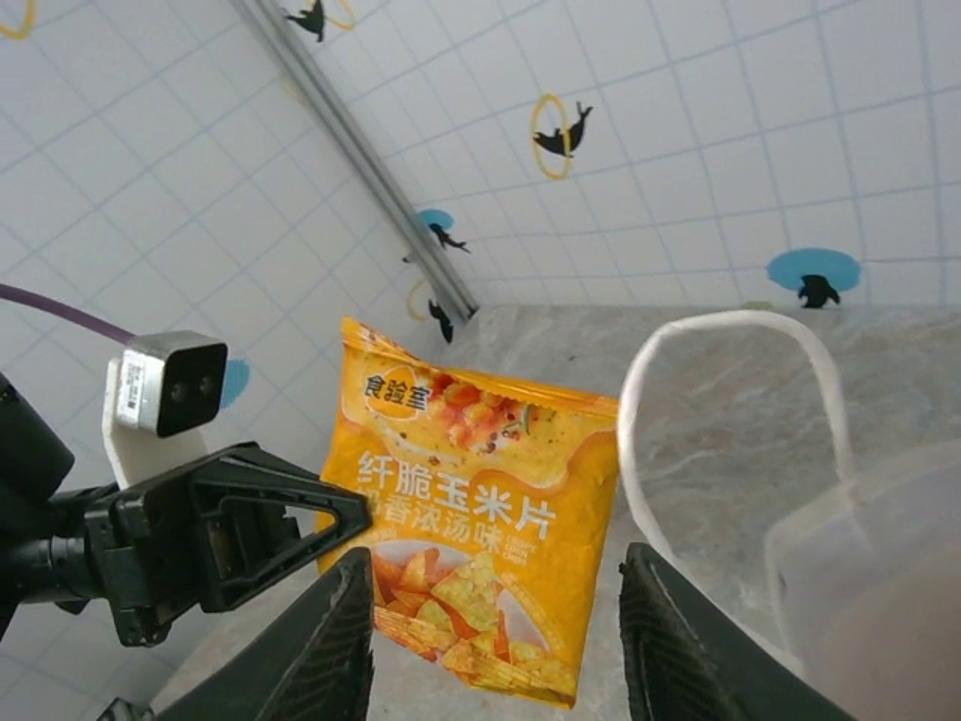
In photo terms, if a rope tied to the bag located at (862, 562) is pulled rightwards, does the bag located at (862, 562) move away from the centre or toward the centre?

Away from the centre.

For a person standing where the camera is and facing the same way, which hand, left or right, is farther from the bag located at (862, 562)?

Left.

